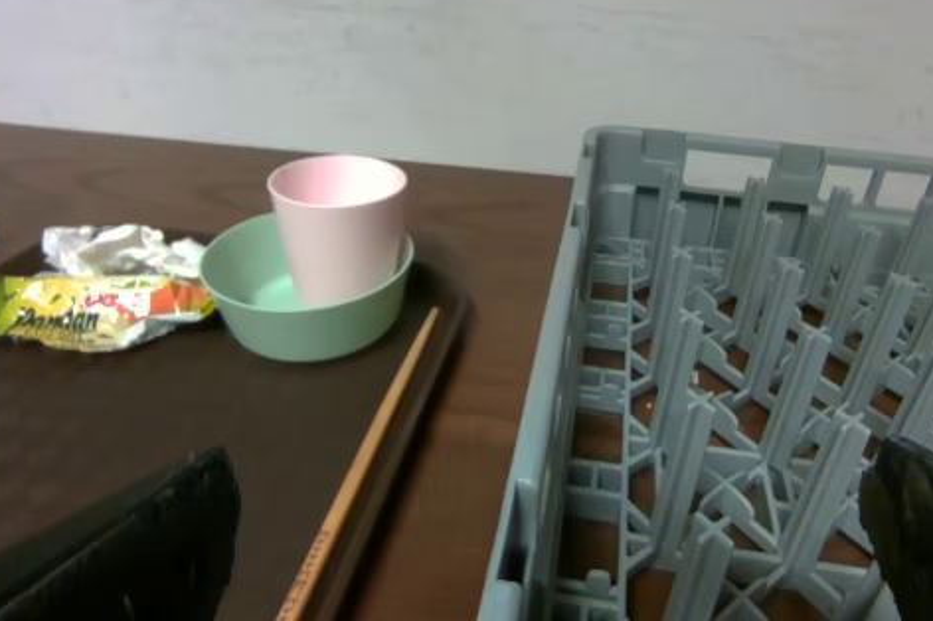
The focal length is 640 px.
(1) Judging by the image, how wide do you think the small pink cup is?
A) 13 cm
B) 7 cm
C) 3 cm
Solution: B)
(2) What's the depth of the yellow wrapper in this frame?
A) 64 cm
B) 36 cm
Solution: B)
